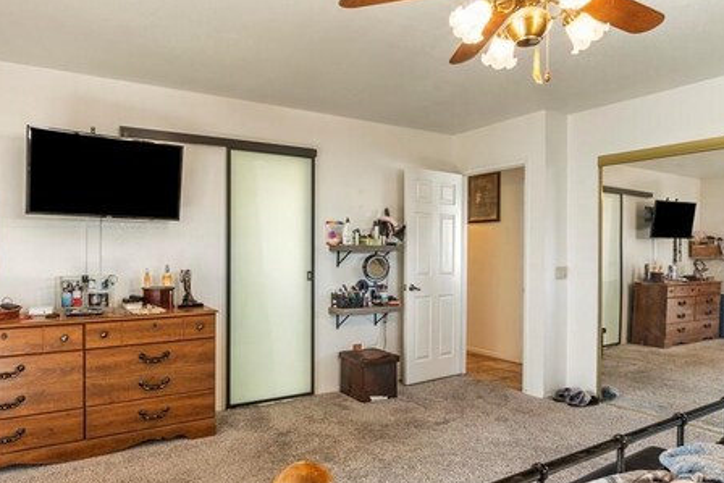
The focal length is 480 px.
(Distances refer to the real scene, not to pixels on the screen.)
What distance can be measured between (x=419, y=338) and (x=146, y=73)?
3.16 metres

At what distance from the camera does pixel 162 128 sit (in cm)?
346

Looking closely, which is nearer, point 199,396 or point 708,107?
point 199,396

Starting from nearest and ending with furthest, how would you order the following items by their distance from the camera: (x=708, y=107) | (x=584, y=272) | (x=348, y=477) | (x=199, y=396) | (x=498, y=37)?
(x=498, y=37) < (x=348, y=477) < (x=199, y=396) < (x=708, y=107) < (x=584, y=272)

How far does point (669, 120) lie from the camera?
3.76 m

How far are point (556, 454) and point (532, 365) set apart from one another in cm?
132

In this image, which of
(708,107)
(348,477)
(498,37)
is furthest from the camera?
(708,107)

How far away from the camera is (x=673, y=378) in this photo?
12.8 ft

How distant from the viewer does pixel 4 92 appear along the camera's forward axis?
9.46 ft

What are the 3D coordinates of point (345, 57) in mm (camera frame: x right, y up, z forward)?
(-114, 1124, 2975)

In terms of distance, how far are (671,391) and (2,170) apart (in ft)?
16.4

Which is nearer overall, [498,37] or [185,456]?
[498,37]

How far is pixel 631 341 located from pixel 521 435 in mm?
1519

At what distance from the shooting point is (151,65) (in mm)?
3029

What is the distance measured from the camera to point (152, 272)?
132 inches

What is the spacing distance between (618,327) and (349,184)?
2.55 meters

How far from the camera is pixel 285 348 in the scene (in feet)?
13.0

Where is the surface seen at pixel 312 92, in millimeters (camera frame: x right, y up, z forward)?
(-382, 1112, 3623)

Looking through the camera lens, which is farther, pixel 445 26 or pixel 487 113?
pixel 487 113

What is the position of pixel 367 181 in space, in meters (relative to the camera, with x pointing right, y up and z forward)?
(0.04, 0.55, 4.49)

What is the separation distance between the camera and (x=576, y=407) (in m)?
3.95

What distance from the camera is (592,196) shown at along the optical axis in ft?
13.9

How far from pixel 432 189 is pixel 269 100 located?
176 cm
